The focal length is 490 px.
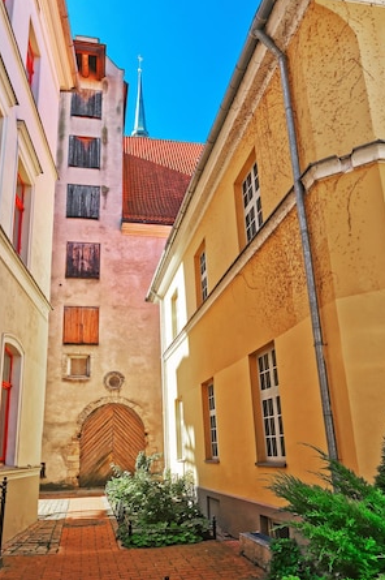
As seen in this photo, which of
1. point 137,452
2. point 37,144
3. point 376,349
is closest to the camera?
point 376,349

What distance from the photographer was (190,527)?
29.0 feet

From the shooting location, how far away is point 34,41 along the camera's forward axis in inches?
440

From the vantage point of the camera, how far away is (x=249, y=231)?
912 cm

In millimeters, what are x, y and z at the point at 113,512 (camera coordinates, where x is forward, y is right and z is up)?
(11820, -1869, -5275)

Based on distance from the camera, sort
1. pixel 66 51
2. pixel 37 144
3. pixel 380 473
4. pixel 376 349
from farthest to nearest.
pixel 66 51 > pixel 37 144 > pixel 376 349 > pixel 380 473

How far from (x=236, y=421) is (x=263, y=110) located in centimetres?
550

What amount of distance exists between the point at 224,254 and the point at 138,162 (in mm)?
17515

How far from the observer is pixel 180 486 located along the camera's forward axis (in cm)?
1020

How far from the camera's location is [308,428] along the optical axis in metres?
6.23

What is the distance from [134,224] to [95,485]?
10382mm

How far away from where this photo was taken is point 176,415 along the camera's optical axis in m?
15.2

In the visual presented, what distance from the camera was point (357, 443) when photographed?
17.2 feet

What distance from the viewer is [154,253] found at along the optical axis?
21138 mm

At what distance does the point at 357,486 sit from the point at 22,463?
7.83 m

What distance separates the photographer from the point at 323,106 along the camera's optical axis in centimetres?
645

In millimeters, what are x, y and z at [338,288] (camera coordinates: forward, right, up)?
(5750, 1713, 18)

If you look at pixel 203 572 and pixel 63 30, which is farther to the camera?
pixel 63 30

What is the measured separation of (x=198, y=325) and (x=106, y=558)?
234 inches

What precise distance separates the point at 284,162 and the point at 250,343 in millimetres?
3076

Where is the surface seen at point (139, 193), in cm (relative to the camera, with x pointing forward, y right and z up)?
(2374, -256, 468)

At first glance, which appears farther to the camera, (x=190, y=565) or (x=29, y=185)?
(x=29, y=185)

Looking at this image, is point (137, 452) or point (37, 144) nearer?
point (37, 144)
